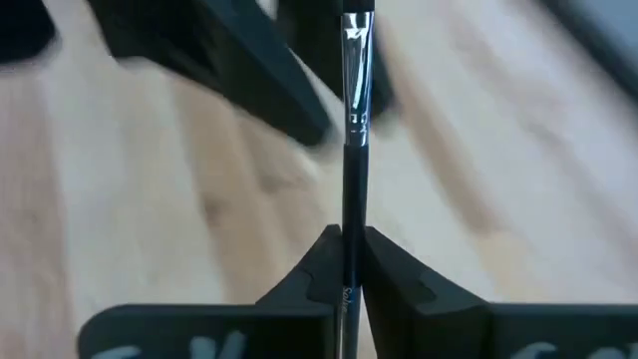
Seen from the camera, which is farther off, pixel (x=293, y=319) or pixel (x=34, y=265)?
pixel (x=34, y=265)
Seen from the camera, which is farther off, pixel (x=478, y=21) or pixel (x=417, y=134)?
pixel (x=478, y=21)
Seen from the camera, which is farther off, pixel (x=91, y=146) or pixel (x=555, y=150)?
pixel (x=555, y=150)
